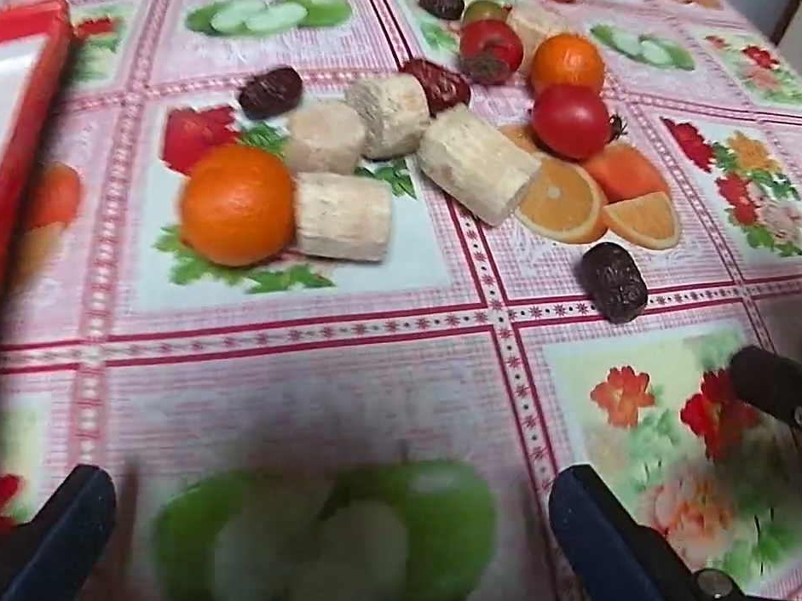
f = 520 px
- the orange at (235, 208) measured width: 32 mm.
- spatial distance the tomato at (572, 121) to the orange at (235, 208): 134 mm.
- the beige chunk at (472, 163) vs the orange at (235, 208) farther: The beige chunk.
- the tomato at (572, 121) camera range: 178 mm.
